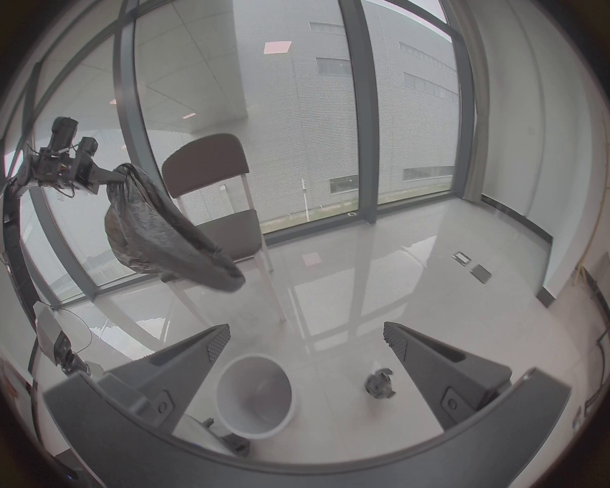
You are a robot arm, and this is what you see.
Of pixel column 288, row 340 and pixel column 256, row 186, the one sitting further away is pixel column 256, row 186.
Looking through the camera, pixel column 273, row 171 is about 1.06 m away.
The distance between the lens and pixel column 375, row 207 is 1.24 m.
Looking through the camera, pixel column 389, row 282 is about 0.82 m away.
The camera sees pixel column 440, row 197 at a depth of 1.51 m.
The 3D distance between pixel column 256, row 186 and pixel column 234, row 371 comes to 1.05 m.
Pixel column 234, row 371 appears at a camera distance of 0.39 m.
